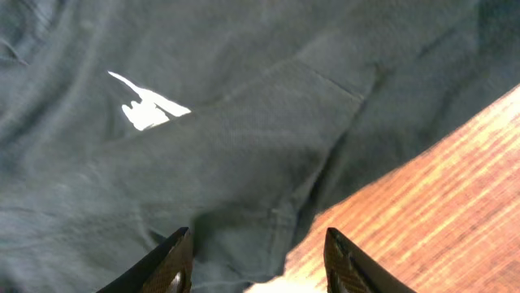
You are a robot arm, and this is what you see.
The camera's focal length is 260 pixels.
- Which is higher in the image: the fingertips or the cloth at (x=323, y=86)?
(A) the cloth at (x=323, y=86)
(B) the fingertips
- A
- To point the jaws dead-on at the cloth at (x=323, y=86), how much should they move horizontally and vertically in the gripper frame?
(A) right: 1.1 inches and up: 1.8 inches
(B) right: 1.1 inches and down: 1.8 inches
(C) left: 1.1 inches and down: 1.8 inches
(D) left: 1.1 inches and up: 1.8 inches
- A
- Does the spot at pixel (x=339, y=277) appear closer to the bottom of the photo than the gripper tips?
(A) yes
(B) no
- A
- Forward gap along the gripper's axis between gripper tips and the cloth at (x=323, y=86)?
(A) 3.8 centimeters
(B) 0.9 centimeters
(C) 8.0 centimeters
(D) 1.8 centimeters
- A
